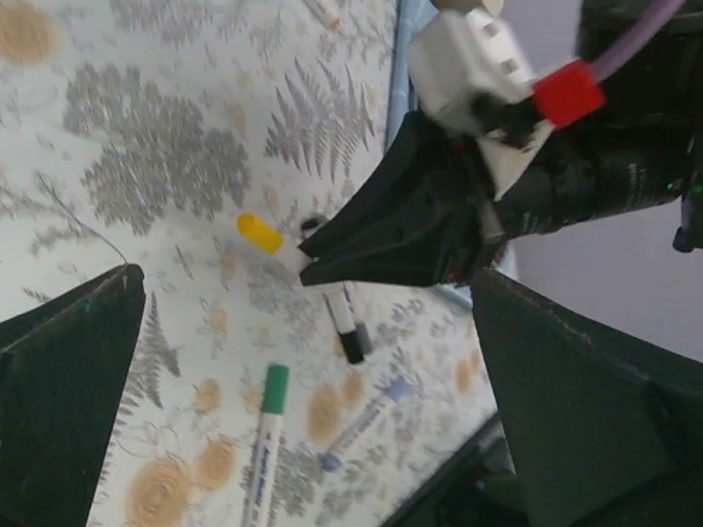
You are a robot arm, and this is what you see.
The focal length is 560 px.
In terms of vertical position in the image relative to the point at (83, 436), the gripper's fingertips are further up.
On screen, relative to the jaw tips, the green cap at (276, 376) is lower.
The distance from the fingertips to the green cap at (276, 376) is 9.1 in.
